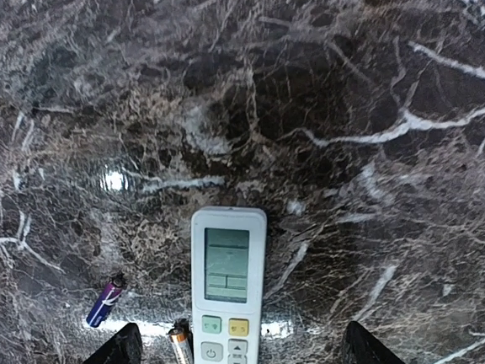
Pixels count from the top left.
**Knock the purple battery located at (x=106, y=300) into the remote control: which way does the remote control go on camera, left or right?**
right

**If I drag the purple battery located at (x=106, y=300) straight away from the remote control, which way does it move in the image, right or left?**
left

